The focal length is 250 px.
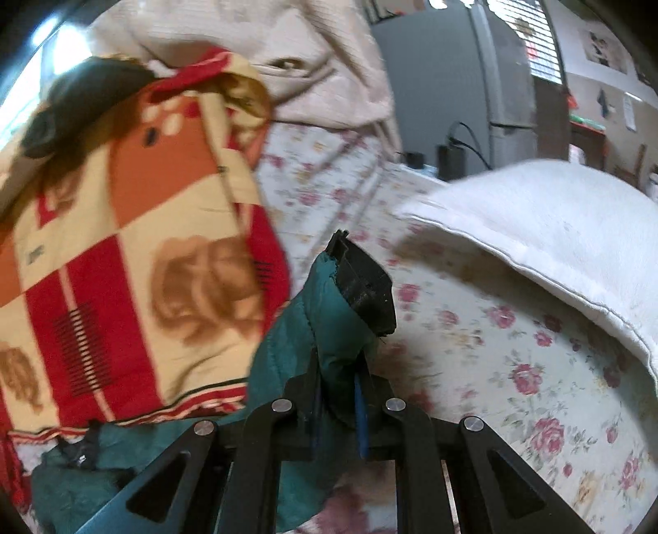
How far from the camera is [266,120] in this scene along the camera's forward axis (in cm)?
33.7

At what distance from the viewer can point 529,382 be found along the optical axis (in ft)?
0.478

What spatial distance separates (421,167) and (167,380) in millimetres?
634

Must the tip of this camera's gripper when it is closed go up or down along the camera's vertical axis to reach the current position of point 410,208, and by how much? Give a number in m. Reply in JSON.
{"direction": "up", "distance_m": 0.108}

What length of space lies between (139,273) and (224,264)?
0.140 metres

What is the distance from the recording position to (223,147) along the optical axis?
293mm

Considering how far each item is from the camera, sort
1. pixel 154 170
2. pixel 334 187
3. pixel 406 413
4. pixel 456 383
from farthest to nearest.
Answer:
pixel 334 187
pixel 154 170
pixel 456 383
pixel 406 413

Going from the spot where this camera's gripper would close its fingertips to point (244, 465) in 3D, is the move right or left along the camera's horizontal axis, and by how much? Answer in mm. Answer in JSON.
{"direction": "left", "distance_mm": 22}

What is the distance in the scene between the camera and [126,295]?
0.940 feet

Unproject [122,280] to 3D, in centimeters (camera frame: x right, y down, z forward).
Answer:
(-31.2, -1.6, 28.4)

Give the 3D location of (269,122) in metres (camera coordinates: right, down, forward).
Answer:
(-0.102, -0.280, 0.345)

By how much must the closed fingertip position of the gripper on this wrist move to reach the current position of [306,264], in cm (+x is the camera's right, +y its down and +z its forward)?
(-3.7, -7.5, 22.9)

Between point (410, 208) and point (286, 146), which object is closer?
point (410, 208)

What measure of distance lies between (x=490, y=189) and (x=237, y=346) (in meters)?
0.341

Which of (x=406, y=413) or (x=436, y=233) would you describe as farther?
(x=436, y=233)

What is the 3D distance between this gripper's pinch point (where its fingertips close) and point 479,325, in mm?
153

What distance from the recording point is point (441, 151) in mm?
395

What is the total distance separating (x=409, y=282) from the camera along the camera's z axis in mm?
271

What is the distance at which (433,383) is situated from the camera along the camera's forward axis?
18.3 centimetres

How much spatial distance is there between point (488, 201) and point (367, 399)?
190 mm

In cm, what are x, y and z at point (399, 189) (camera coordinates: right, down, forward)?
(12.6, -18.9, 43.3)

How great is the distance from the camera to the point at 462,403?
0.161 meters

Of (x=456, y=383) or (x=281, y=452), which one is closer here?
(x=281, y=452)

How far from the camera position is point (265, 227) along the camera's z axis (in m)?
0.333

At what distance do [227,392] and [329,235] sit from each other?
27.1 cm

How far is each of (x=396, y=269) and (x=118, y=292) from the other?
1.305ft

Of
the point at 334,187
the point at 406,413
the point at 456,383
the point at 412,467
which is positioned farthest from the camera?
the point at 334,187
